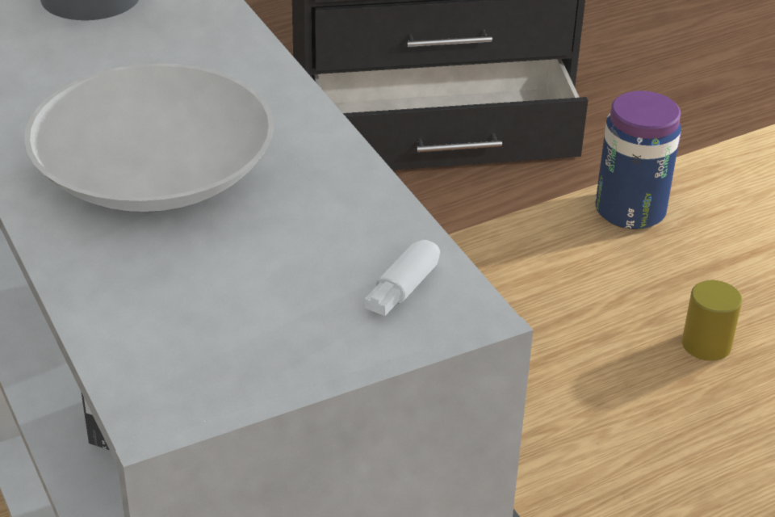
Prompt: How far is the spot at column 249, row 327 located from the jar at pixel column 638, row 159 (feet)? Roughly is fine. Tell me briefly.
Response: Approximately 3 ft.

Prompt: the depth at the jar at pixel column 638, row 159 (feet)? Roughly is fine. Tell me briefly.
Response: Approximately 5 ft.

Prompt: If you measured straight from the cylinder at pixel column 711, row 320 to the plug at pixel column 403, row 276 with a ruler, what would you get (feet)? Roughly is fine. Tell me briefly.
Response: Around 2 ft, point to point.

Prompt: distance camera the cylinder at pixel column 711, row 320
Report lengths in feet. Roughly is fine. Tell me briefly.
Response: About 4 ft from the camera.

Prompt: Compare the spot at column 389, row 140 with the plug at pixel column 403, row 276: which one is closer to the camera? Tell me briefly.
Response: Should be the plug at pixel column 403, row 276.

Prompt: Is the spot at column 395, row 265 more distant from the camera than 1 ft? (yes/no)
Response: Yes

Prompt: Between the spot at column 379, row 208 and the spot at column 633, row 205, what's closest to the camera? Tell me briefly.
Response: Looks like the spot at column 379, row 208.

